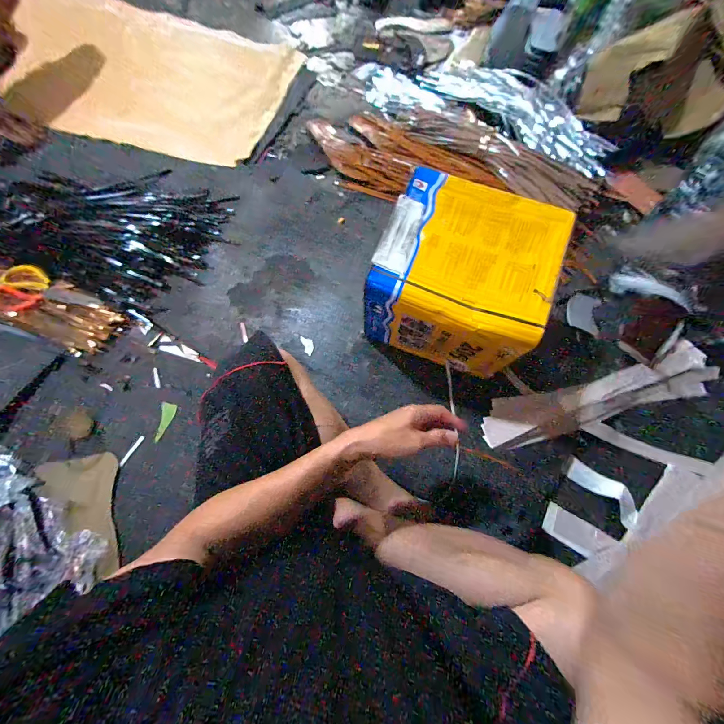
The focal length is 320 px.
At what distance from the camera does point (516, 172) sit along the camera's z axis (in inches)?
30.99

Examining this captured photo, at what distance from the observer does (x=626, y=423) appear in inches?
28.23

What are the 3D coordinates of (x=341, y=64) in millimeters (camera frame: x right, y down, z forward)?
(-63, -915, 973)

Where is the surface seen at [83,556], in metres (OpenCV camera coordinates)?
(-0.479, 0.335, 0.544)

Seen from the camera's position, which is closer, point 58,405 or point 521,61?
point 58,405

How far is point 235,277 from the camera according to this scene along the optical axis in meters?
0.724

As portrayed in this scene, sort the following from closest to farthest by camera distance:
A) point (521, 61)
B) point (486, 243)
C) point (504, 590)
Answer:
point (504, 590)
point (486, 243)
point (521, 61)

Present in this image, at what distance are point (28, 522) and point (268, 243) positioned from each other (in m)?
0.682

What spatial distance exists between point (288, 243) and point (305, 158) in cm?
27.1

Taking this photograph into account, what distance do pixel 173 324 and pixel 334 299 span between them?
363mm

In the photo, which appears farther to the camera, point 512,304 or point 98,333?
point 98,333

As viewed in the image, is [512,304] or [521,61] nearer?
[512,304]

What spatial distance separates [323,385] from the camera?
65.4 centimetres

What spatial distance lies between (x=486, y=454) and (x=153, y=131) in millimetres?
1426

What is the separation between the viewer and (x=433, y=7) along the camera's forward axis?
1.022m

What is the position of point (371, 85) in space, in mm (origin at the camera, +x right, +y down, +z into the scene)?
(29, -824, 942)

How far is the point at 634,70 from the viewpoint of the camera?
704 millimetres

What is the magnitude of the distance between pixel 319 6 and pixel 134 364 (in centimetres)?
130.3

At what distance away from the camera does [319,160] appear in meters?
0.842

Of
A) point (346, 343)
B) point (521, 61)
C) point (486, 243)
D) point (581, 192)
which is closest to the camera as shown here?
point (486, 243)

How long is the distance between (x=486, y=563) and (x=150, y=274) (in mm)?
837

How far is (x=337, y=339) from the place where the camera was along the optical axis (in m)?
0.672

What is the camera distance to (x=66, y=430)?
59.5cm
